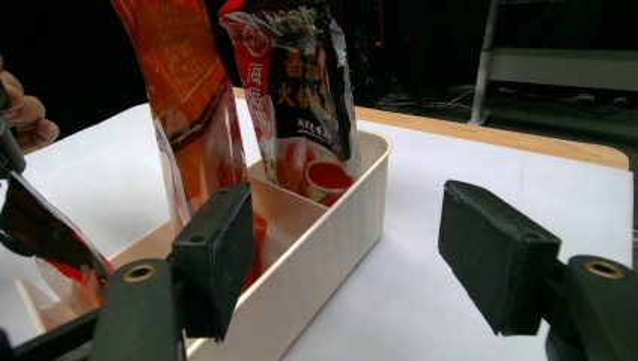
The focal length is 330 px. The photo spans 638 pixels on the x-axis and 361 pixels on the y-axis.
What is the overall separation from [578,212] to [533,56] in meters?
1.44

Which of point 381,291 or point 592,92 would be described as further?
point 592,92

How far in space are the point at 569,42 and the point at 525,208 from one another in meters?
1.73

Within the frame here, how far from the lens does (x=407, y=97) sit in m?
2.05

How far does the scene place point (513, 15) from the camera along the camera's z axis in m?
1.53

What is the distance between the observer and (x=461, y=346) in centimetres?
21.0

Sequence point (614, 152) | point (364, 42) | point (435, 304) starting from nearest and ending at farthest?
point (435, 304)
point (614, 152)
point (364, 42)

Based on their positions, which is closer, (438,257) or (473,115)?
(438,257)

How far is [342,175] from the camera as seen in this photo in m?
0.22

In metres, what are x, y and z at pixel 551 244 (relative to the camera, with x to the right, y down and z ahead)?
(0.047, 0.013, 0.065)

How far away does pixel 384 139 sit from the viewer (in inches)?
9.97

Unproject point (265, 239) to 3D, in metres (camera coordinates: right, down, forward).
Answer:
(-0.050, 0.056, 0.306)

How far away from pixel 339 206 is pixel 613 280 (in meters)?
0.15

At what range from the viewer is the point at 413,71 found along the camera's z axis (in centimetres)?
187.6

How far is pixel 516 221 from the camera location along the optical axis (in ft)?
0.24

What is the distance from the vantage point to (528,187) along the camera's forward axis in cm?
32.2

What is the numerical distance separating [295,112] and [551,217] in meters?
0.24

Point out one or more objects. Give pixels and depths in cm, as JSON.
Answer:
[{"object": "darker red packet", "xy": [301, 91], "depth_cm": 23.6}, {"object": "box", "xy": [331, 218], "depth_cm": 19.9}]
